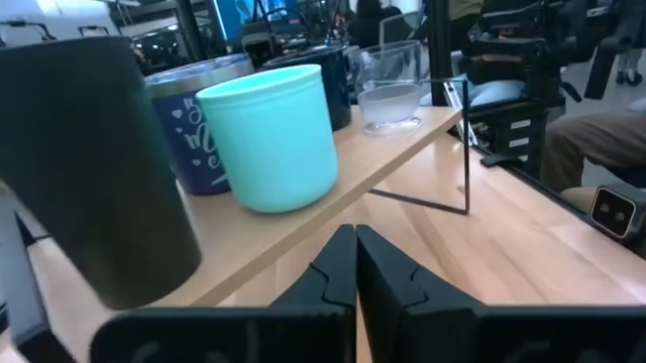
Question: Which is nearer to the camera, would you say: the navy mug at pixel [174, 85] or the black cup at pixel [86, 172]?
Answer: It's the black cup.

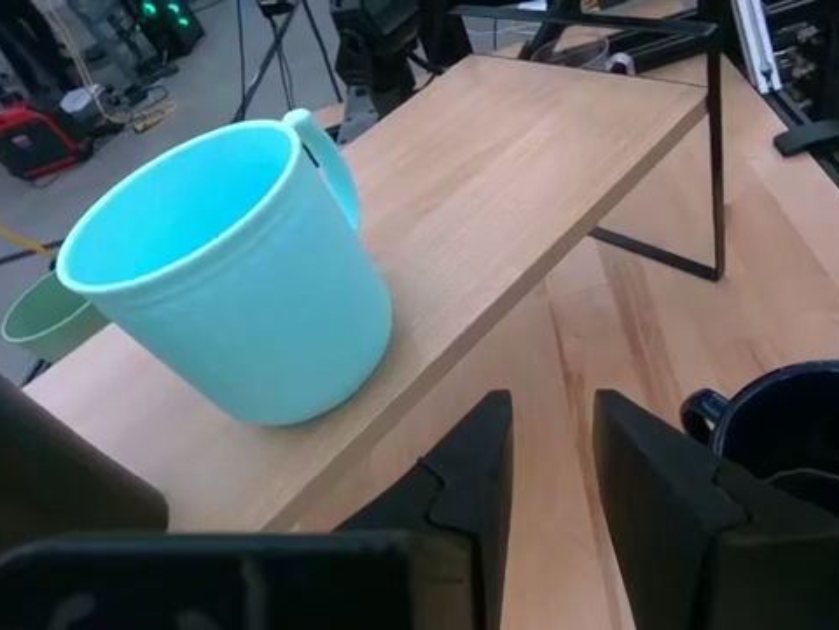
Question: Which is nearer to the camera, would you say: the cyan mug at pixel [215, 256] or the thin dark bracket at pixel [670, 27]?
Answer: It's the cyan mug.

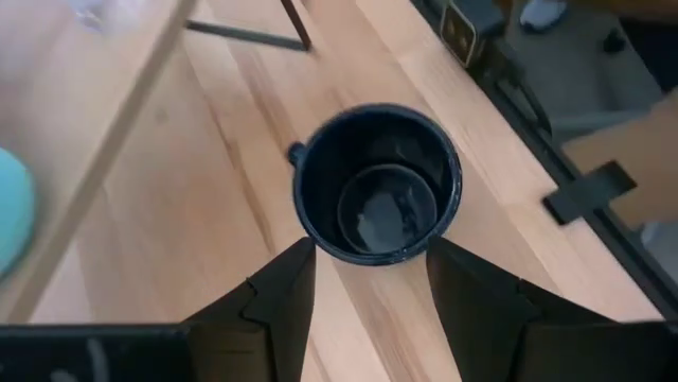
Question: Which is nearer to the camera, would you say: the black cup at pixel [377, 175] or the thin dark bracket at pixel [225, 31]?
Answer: It's the black cup.

